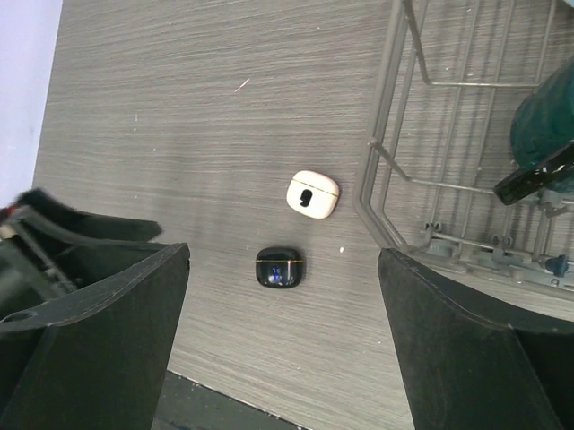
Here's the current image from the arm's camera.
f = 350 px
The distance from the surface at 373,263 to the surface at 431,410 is 256mm.
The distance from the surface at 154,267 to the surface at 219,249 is 316mm.
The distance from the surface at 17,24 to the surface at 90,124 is 267mm.
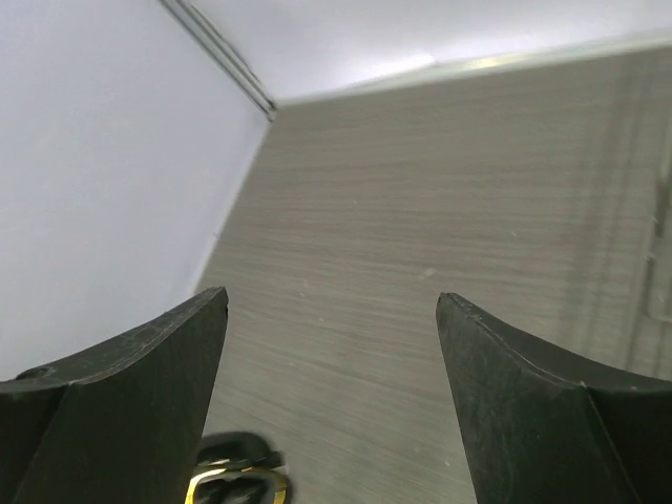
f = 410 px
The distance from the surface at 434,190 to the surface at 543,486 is 510mm.
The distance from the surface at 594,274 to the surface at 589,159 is 143mm.
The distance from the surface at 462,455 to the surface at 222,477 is 292mm.
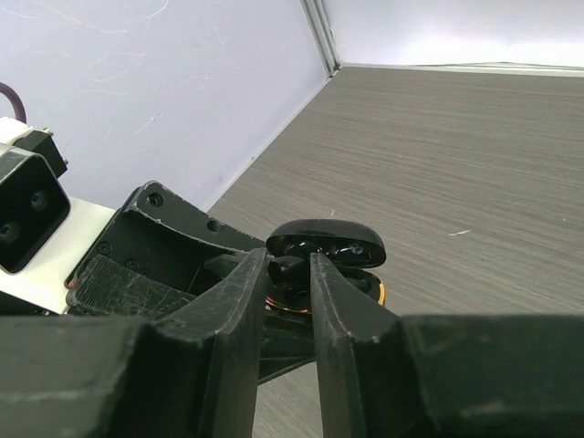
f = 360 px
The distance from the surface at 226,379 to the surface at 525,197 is 485mm.
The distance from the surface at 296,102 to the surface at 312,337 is 760mm.
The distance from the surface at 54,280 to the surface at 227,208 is 504mm.
